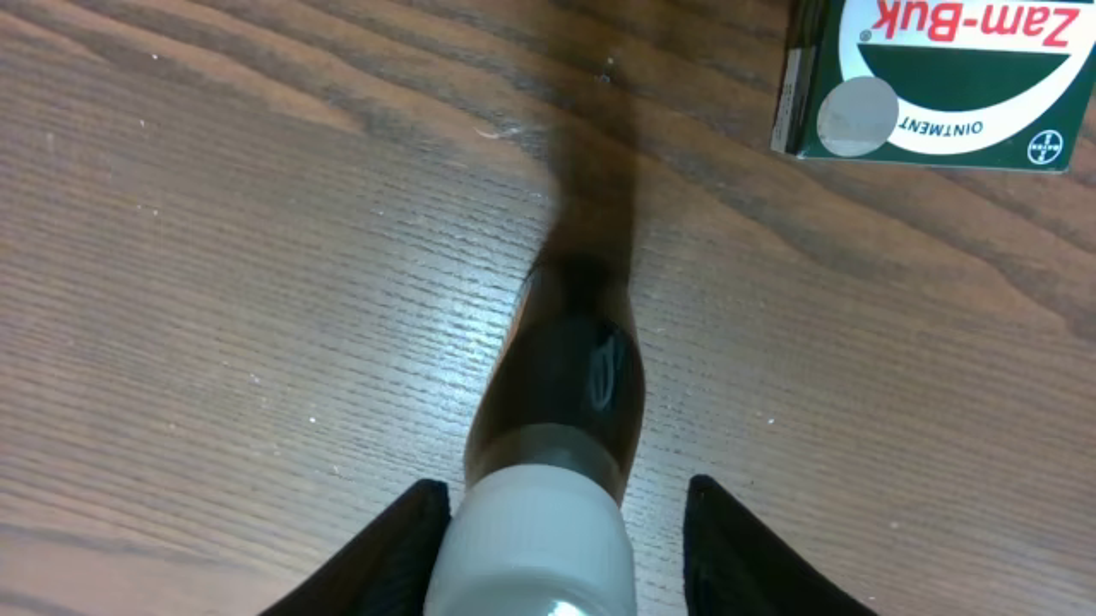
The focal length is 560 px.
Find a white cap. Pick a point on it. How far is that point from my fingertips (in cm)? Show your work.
Where the fingertips would meet: pixel (546, 505), depth ≈ 9.5 cm
White cap: pixel (535, 556), depth ≈ 7.2 cm
Ahead = object depth - fingertip depth = 7.2 - 9.5 = -2.3 cm
Right of the fingertips ≈ -0.1 cm
Down from the fingertips ≈ -0.1 cm
Total distance = sqrt(ahead^2 + right^2 + down^2) = sqrt((-2.3)^2 + (-0.1)^2 + (-0.1)^2) = 2.3 cm
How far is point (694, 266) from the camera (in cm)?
17.0
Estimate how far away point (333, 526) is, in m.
0.215
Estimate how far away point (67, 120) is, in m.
0.166
